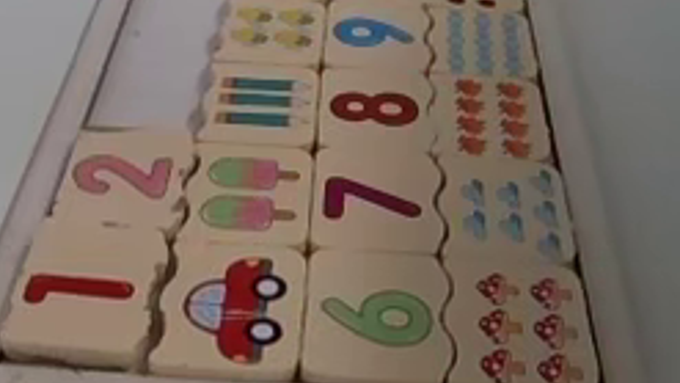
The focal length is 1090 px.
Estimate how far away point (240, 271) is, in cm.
22.4
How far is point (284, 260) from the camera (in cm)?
22.7
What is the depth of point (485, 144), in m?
0.259
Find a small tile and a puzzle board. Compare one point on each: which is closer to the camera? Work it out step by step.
Small tile: pixel (232, 301), depth: about 21.7 cm
Puzzle board: pixel (304, 213), depth: about 23.9 cm
Comparison: 21.7 < 23.9
Closer: small tile
